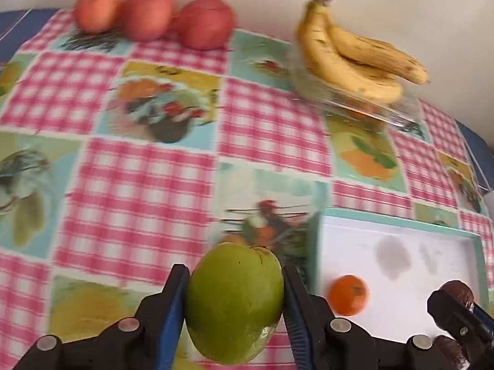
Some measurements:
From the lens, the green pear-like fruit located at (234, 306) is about 8.8 cm away.
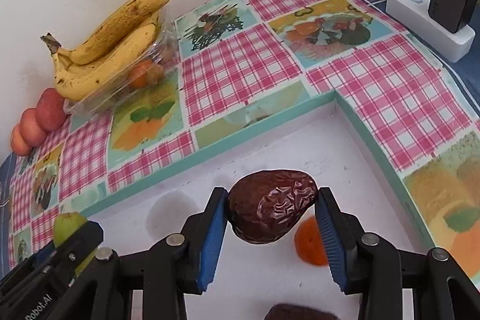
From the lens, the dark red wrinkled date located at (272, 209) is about 9.9 cm away.
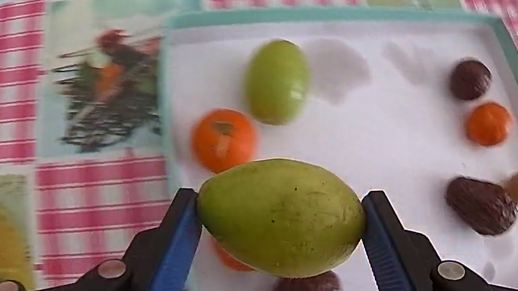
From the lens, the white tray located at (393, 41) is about 28.8 cm away.
